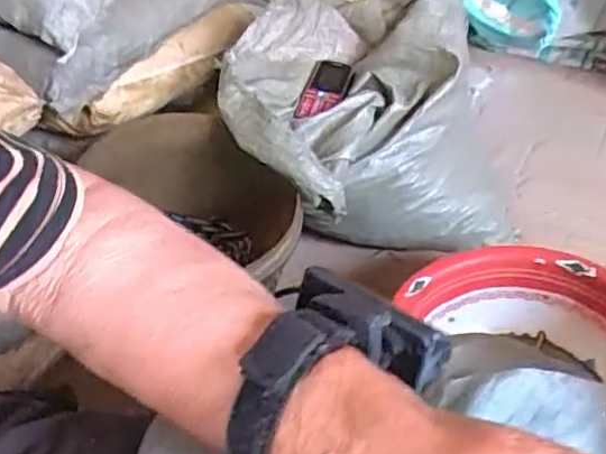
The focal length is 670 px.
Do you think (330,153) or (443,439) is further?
(330,153)

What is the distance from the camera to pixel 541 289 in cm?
89.2

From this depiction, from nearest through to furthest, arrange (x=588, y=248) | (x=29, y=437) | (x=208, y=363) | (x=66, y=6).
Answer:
(x=208, y=363), (x=29, y=437), (x=66, y=6), (x=588, y=248)

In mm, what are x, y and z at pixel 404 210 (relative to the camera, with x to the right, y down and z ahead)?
(146, -24, 949)

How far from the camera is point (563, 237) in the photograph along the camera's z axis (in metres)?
1.08

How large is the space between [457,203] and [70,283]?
29.69 inches

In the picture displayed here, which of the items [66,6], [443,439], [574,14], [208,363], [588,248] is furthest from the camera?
[574,14]

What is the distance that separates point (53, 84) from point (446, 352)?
0.68 m

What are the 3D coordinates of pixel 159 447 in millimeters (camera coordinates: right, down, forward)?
(-72, 112, 352)

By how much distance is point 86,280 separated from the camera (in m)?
0.29

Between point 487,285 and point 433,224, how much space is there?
12.6cm

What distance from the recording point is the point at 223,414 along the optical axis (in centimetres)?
26.5

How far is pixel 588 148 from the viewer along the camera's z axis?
1.22 meters

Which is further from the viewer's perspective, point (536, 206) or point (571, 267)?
point (536, 206)

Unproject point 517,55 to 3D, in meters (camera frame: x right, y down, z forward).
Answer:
(0.485, -0.387, 1.461)

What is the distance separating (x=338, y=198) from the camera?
31.83 inches

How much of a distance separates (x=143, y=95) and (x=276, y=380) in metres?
0.78

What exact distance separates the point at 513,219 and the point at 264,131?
1.680 ft

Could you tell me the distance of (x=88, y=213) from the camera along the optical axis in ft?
1.08

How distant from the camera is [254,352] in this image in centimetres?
24.7

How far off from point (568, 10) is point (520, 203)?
0.51m

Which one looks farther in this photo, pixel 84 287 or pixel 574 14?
pixel 574 14

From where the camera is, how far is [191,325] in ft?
0.89
